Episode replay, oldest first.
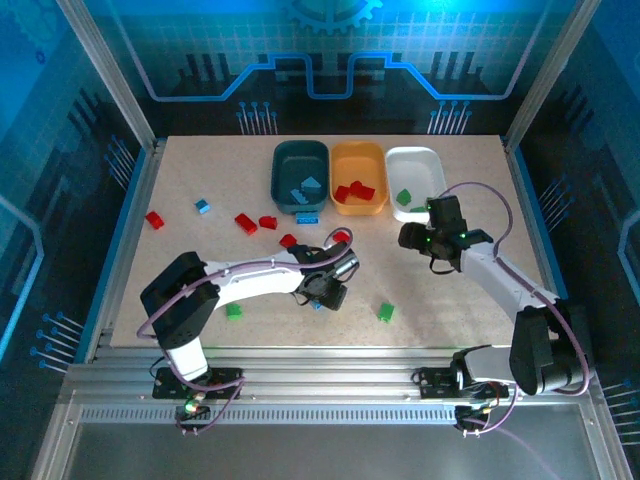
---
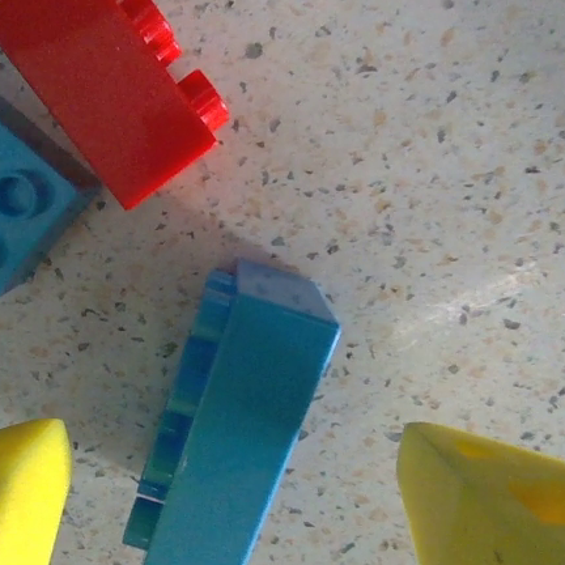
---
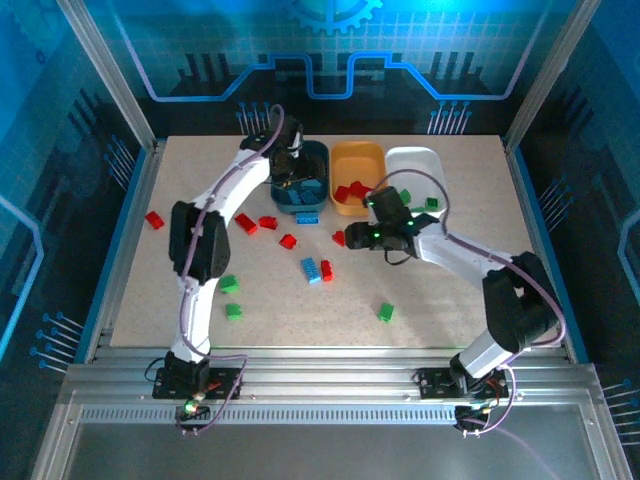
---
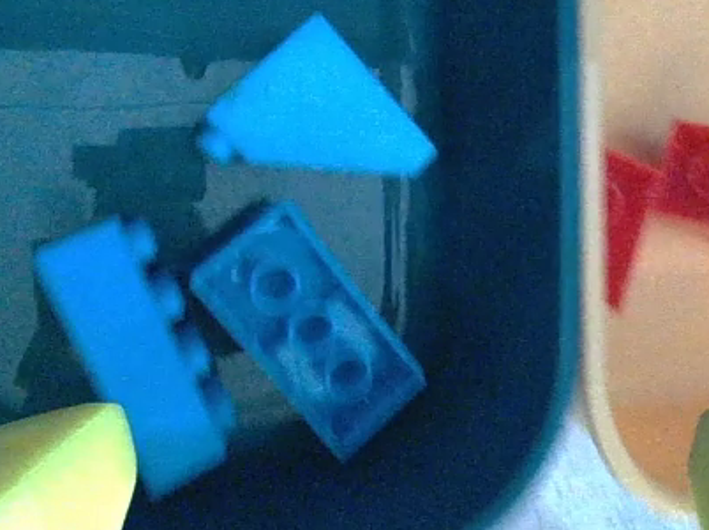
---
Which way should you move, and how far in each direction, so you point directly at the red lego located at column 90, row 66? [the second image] 0.9 inches to the left and 2.5 inches up, then it's aligned.
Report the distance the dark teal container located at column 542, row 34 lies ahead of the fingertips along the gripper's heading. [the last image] 3.9 inches ahead.
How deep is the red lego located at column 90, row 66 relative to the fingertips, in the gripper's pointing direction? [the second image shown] 0.7 inches or so.
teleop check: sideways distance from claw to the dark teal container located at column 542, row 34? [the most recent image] Around 1.2 inches to the right.
